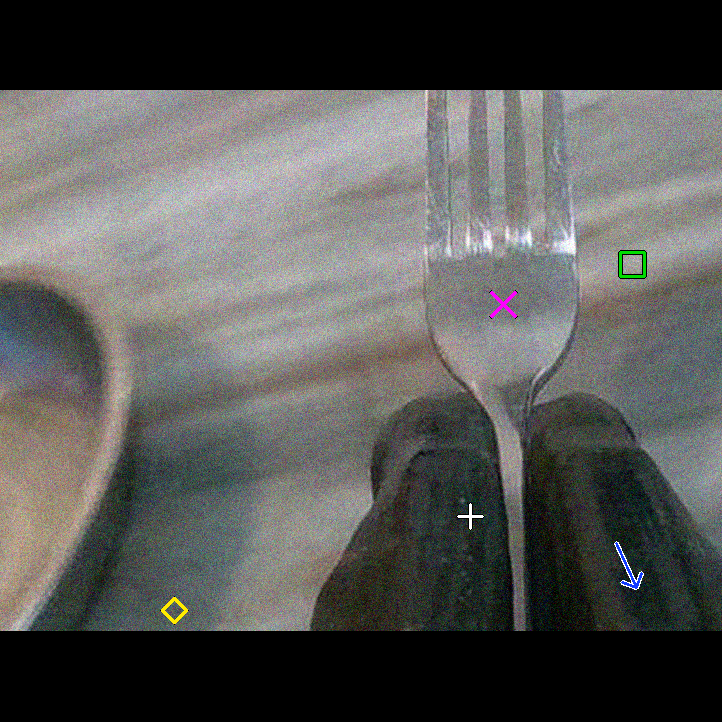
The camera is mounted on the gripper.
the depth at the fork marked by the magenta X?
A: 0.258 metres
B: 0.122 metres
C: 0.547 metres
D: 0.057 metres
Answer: B
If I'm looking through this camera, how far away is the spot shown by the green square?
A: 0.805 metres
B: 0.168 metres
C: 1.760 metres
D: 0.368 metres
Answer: B
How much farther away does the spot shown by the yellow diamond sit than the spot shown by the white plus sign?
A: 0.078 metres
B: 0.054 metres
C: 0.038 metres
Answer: A
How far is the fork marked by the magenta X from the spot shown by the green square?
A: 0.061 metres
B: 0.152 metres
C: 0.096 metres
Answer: A
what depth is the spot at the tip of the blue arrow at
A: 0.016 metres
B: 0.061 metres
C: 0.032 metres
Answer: B
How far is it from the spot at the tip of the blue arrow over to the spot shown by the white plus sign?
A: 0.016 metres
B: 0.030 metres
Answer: A
